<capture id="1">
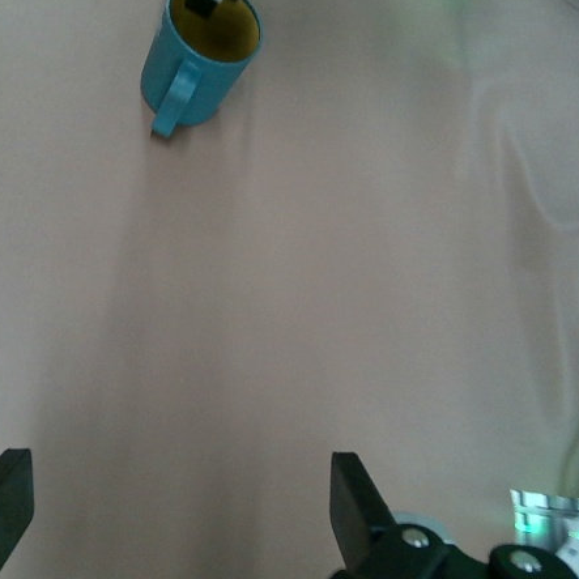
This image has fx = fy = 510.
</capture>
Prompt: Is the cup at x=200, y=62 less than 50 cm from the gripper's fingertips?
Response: yes

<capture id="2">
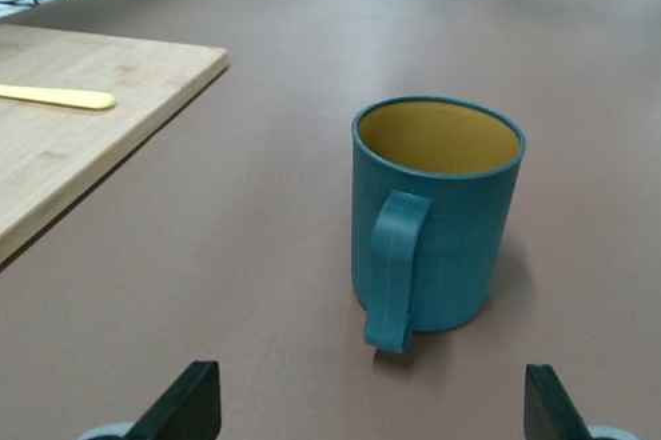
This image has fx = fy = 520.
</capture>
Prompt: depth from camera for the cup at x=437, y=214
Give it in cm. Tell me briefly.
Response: Roughly 21.5 cm.

